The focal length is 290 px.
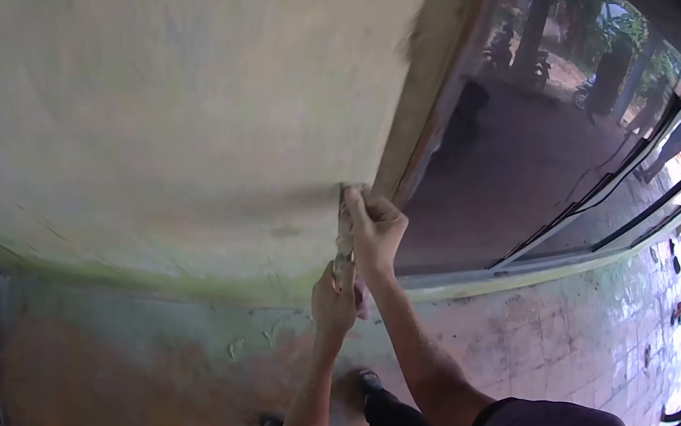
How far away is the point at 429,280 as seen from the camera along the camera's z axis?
42.29 inches

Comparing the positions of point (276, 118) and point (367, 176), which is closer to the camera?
point (276, 118)

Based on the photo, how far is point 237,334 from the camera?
1.250 m

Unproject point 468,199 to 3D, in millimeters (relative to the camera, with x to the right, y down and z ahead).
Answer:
(864, -88, 1819)

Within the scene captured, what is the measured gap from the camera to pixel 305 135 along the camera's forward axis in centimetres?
31.0

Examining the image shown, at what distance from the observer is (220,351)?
3.911ft

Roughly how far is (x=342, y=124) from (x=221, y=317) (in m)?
1.268

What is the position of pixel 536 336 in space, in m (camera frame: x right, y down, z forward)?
(1.240, 0.761, 1.377)

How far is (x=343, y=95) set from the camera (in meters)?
0.261

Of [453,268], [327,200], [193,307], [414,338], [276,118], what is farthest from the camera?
[453,268]

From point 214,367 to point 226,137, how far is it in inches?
50.16

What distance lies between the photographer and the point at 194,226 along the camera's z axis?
49.3cm

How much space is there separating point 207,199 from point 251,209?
75 millimetres

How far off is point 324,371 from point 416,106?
0.380 m

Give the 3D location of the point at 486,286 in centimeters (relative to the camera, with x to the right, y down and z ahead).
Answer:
(71.0, 35.2, 123.2)

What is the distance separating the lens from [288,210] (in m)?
0.464

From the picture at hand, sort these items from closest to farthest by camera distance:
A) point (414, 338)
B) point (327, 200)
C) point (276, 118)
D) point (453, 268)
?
1. point (276, 118)
2. point (414, 338)
3. point (327, 200)
4. point (453, 268)

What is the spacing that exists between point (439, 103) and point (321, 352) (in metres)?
0.368

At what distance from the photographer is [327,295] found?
42.2 centimetres

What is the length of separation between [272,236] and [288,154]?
9.80 inches

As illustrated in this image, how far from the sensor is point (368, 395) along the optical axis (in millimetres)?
1153

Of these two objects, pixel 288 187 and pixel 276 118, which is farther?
pixel 288 187

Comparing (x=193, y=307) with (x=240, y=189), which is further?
(x=193, y=307)
